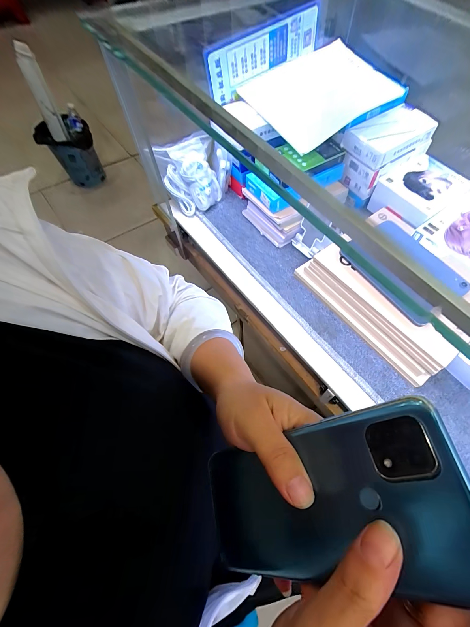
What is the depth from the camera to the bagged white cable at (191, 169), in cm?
57.6
